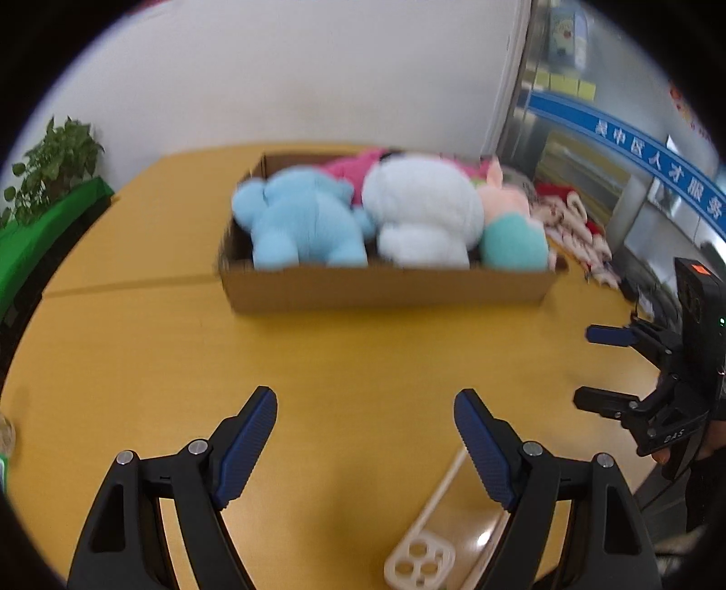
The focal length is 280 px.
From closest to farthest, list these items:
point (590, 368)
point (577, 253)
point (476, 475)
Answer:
point (476, 475), point (590, 368), point (577, 253)

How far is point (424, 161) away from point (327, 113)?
0.77 metres

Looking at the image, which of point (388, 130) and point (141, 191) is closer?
point (141, 191)

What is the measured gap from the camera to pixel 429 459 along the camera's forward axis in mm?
211

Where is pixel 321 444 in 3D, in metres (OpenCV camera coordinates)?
(-0.035, 0.108, 0.210)

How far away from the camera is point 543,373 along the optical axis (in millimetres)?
289

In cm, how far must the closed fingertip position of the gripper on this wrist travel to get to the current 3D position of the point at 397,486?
12.4

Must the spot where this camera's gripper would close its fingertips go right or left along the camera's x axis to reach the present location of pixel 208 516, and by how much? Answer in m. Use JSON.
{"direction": "left", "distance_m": 0.037}

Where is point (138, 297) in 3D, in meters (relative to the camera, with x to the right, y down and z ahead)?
(-0.296, -0.021, 0.277)

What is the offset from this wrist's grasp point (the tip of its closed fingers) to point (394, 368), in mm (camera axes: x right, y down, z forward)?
(30, 19, 140)

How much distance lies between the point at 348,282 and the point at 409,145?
0.95 metres

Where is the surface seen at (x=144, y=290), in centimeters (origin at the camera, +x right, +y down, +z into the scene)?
(-29.3, -3.1, 28.7)

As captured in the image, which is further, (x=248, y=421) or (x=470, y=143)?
(x=470, y=143)

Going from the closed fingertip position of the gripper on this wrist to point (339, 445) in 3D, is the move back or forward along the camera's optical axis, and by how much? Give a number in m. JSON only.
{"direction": "forward", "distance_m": 0.081}

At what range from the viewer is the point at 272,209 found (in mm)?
262

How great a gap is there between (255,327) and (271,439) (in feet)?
0.40

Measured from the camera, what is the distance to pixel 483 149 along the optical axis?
3.205ft

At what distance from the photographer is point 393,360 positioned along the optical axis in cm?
27.8

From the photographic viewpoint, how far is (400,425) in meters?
0.23

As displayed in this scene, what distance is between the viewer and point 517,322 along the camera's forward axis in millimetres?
346

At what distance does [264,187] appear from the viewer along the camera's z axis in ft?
0.99

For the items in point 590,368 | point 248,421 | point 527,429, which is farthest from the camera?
point 590,368

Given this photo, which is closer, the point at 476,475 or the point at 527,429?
the point at 476,475

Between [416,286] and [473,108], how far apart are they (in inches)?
41.03

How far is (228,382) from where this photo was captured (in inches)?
9.17

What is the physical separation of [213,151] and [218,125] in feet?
0.36

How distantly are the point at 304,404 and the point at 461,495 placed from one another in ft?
0.52
